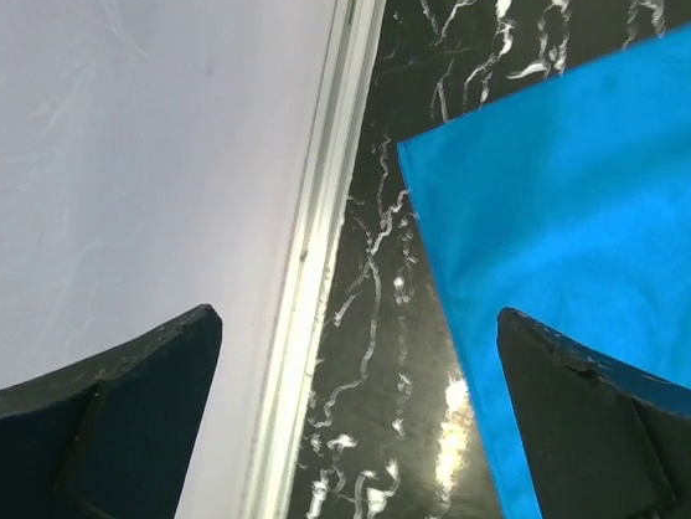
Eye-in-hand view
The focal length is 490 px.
How far does the surface at x=107, y=193 lie from the point of view of this shot? Use cm. Roughly is fine.
Answer:
Roughly 25 centimeters.
How far does the surface at x=677, y=508 lie from the point of view of this shot? Use cm. Roughly is fine.
Answer:
Roughly 7 centimeters.
How far does the surface at x=365, y=196 lie from the point of view of this shot? Use cm. Roughly is fine.
Answer:
Roughly 35 centimeters.
How far does the surface at x=21, y=168 lie from the point of view of this shot? Use cm. Roughly is fine.
Answer:
Roughly 21 centimeters.
